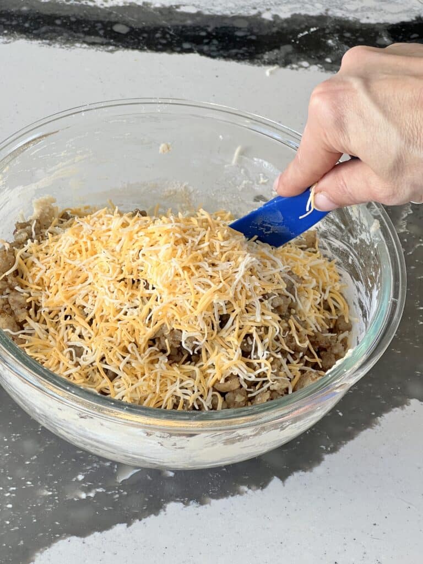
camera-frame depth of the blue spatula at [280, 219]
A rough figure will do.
around 22 in
